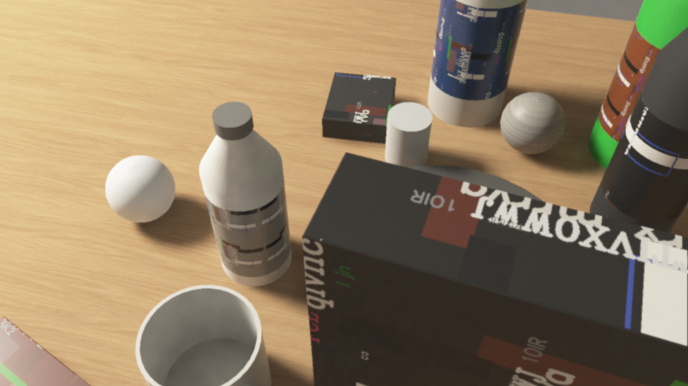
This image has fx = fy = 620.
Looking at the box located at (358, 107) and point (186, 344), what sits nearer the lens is point (186, 344).
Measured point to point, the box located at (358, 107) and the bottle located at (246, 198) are 0.257 m apart.
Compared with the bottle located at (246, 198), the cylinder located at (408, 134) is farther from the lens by 0.147 m.
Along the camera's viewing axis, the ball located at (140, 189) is 0.585 m out.
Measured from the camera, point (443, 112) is 0.726 m away.
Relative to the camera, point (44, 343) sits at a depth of 0.540 m.
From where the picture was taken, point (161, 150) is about 0.702 m away.
